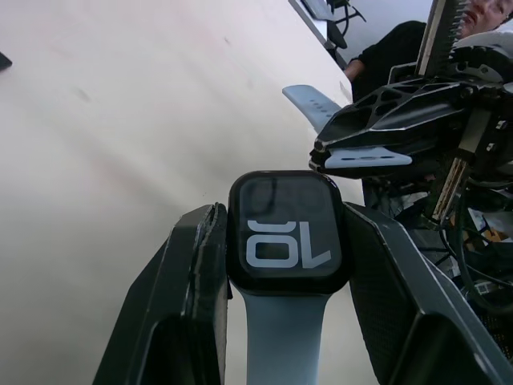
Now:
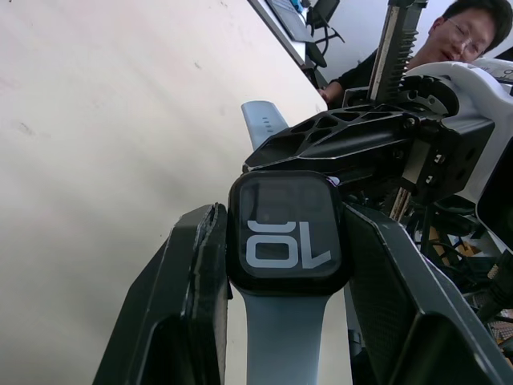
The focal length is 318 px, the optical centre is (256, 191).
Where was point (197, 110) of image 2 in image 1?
[229, 85]
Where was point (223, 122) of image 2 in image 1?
[253, 98]
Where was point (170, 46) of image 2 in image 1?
[200, 23]
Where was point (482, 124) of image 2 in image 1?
out of view
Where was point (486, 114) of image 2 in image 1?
out of view
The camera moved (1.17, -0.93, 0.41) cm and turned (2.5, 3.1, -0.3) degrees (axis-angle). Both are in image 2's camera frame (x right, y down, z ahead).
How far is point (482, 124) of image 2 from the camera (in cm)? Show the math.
Same point in image 1: out of view, so can't triangulate
Depth by eye ≈ 12.0 cm
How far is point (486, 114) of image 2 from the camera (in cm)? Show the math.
Same point in image 1: out of view, so can't triangulate
Depth by eye ≈ 12.6 cm
